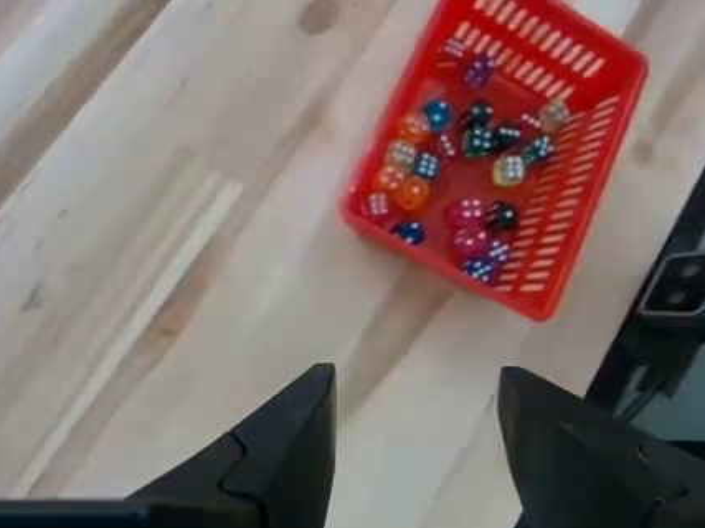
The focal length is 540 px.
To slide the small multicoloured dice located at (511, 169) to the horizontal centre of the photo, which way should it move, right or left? Left.
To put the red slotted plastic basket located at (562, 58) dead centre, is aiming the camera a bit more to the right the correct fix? Yes.
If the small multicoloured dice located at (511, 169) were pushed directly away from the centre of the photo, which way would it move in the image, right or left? Right.
